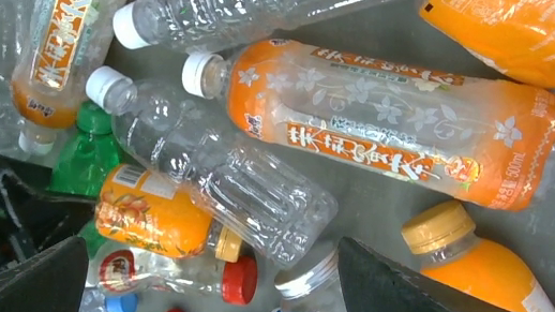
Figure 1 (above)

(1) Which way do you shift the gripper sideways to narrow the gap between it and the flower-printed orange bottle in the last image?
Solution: right
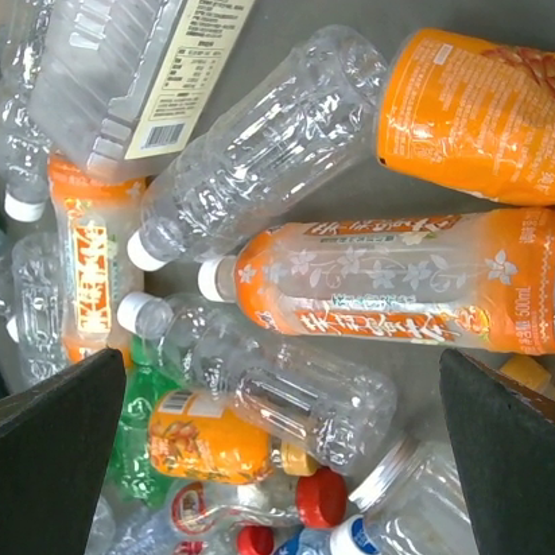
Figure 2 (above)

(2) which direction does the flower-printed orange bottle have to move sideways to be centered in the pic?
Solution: left
